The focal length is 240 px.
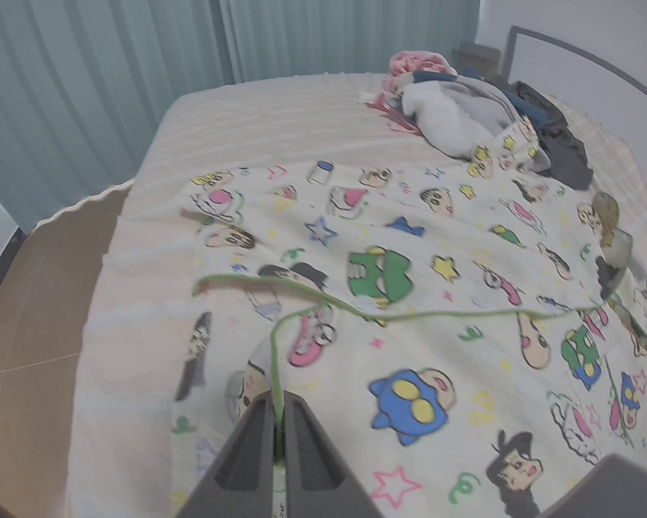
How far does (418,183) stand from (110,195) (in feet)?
5.289

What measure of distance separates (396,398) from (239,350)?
100 mm

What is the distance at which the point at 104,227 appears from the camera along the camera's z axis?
0.882 meters

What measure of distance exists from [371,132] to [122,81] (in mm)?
1264

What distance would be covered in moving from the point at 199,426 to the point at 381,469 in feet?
0.336

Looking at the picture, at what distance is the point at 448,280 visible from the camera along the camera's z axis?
0.540 feet

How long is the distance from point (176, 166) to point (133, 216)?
125 mm

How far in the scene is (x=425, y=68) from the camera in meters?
0.448

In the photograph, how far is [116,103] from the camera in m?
0.800

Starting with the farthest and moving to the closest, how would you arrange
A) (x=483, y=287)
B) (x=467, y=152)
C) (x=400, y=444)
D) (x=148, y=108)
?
(x=148, y=108)
(x=467, y=152)
(x=483, y=287)
(x=400, y=444)

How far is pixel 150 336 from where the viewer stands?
5.81 inches

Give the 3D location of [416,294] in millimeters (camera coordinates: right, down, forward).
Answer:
(63, 23, 159)

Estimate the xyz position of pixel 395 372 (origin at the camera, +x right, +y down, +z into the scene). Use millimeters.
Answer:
(43, 65, 132)

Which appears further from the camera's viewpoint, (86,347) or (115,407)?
(86,347)

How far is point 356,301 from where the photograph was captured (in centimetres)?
16.4

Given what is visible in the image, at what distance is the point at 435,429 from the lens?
109mm

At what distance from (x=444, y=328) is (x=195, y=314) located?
17.6 centimetres

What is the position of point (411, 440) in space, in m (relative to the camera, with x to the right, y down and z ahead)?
(0.050, 0.094, 0.106)

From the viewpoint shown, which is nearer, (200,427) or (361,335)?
(200,427)

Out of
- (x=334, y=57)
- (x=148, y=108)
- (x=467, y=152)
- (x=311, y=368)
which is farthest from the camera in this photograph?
(x=334, y=57)

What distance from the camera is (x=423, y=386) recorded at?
125 mm

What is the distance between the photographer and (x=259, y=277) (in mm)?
156
